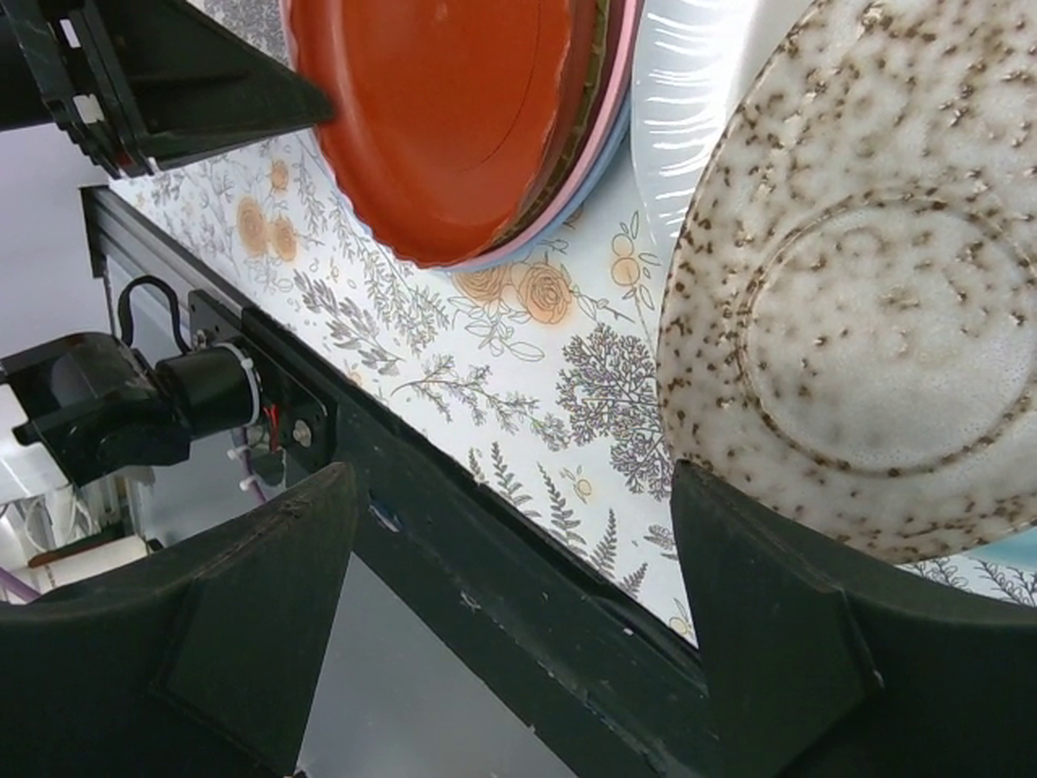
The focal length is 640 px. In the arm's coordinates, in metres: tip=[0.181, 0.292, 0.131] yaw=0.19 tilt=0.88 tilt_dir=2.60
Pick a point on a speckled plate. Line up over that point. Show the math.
Speckled plate: pixel (848, 341)
Where the gripper would land: (731, 371)
Error right in the picture ≈ 0.049 m
Error up in the picture ≈ 0.029 m
Picture right, in the arm's axes = (cos(yaw), sin(yaw)) = (cos(0.19), sin(0.19)) = (0.982, 0.189)
Picture up, in the arm's axes = (-sin(yaw), cos(yaw)) = (-0.189, 0.982)
Move = error right × picture right + error up × picture up = 0.049 × (0.982, 0.189) + 0.029 × (-0.189, 0.982) = (0.043, 0.038) m
Goal = tip + move = (0.181, 0.292) + (0.043, 0.038) = (0.224, 0.330) m
Length of the move = √(0.043² + 0.038²) = 0.057 m
Lined up already (within 0.02 m)? 0.057 ≥ 0.02, so no
